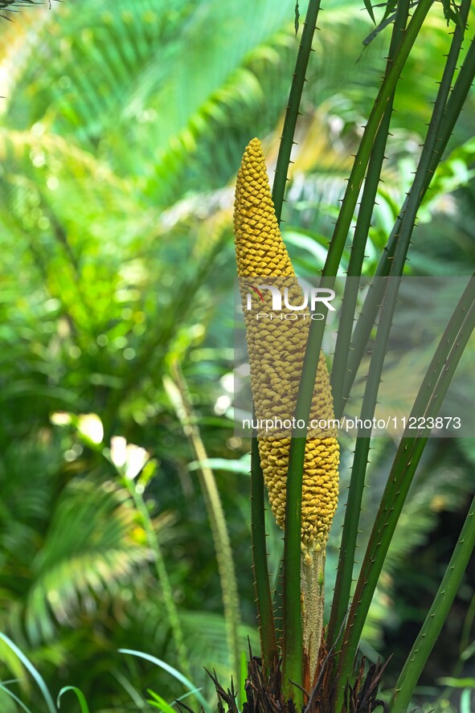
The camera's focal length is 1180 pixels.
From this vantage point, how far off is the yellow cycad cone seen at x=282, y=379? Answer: Approximately 1.20 meters
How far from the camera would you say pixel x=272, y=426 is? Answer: Approximately 1.20 meters
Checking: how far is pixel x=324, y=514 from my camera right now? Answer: Approximately 1.21 meters
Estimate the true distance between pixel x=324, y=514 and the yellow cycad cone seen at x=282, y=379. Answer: Approximately 0.14 meters
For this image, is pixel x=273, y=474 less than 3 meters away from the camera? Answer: Yes
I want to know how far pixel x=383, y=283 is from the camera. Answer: Approximately 1.27 meters
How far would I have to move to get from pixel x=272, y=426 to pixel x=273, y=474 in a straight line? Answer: Approximately 0.05 meters
